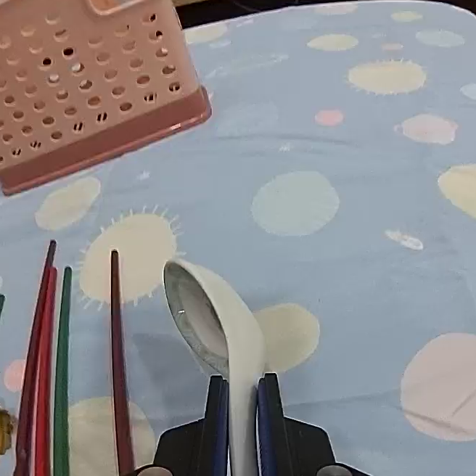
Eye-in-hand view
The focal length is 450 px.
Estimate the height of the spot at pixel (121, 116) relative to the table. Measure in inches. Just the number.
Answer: 1.0
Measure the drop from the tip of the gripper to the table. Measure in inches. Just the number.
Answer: 1.8
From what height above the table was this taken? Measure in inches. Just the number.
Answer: 6.5
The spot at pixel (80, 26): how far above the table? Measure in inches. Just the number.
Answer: 4.1
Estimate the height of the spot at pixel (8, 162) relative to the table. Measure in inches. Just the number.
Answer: 1.0
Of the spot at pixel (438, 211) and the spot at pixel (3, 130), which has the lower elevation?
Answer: spot at pixel (438, 211)
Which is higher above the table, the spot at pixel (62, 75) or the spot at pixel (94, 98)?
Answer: spot at pixel (62, 75)
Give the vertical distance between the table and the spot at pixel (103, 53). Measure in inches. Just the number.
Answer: 3.1
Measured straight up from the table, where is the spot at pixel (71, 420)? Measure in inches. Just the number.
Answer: 0.0
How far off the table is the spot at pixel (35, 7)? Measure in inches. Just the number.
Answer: 5.1
